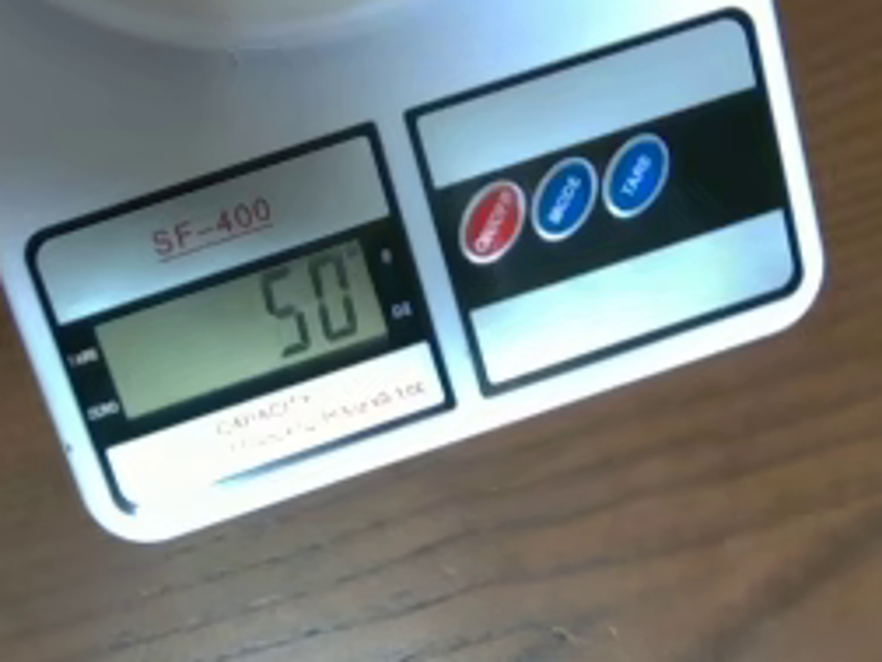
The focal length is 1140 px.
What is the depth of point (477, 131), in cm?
20.8
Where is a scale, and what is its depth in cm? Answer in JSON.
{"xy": [390, 180], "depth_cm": 20.8}
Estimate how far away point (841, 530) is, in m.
0.24
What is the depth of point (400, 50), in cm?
20.3
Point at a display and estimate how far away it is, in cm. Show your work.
Location: (295, 313)
Endpoints: (110, 370), (374, 290)
Apparent size = sqrt((374 - 110)^2 + (370 - 290)^2) = 276 px
Physical size: about 5.1 cm
Distance from the camera = focal length * physical size / apparent size = 1140 * 5.1 / 276 = 21.1 cm
